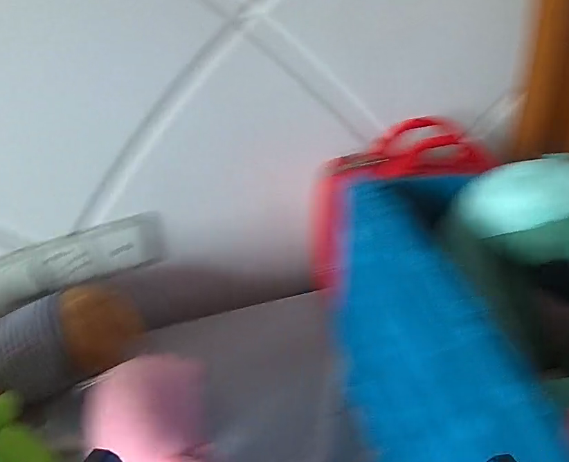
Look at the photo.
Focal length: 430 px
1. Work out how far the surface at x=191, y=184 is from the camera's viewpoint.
I'd estimate 59.6 cm.
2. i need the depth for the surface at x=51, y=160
Around 50.3 cm.
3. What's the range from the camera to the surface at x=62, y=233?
It's 55.9 cm away.
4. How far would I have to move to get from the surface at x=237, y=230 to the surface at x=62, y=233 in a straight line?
I'd say 26.7 cm.
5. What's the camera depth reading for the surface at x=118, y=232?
Around 58.5 cm.
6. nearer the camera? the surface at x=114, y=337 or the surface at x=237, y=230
Pretty sure it's the surface at x=114, y=337.
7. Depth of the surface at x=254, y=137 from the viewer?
It's roughly 59.3 cm from the lens.
